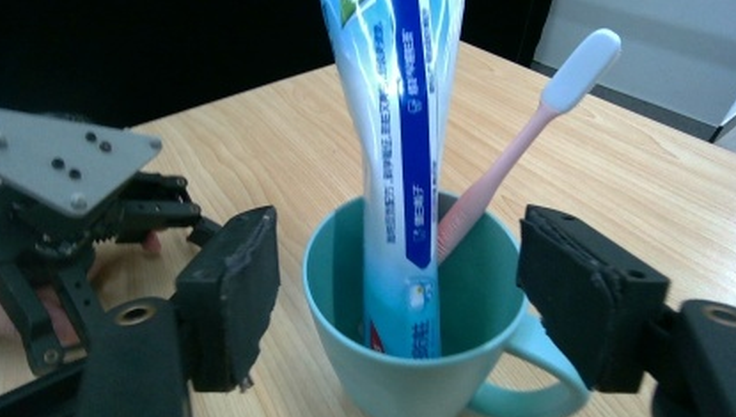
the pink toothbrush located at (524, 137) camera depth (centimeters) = 15.1
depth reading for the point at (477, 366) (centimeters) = 13.2
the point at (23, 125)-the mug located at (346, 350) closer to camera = mug located at (346, 350)
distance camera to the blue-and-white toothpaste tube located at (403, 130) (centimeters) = 13.7
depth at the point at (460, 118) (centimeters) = 41.1
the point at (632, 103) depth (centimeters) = 140.6
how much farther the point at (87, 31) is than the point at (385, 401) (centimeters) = 47.1
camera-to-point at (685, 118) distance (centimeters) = 128.5
